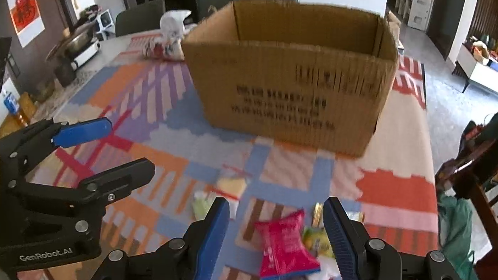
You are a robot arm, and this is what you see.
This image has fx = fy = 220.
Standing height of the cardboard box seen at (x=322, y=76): 146mm.
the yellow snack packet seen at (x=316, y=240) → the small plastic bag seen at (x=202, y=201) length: 135mm.
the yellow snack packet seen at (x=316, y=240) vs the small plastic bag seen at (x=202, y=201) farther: The small plastic bag.
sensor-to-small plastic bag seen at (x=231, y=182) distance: 254mm.
